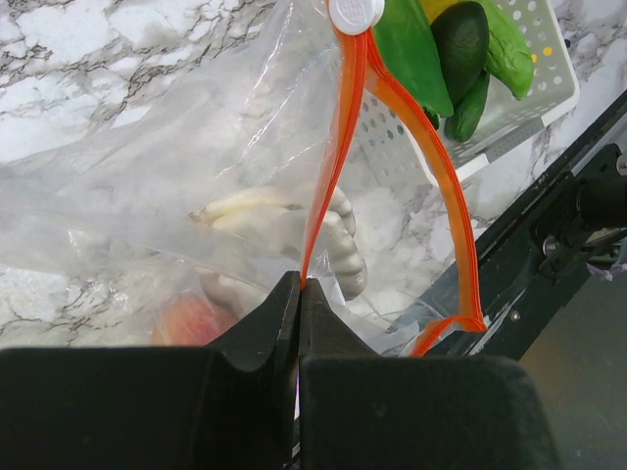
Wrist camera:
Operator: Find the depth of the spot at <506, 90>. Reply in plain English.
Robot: 41.7 centimeters from the camera.
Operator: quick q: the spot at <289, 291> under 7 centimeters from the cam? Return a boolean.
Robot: False
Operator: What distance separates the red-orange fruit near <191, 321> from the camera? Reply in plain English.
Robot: I'd estimate 28.7 centimeters.
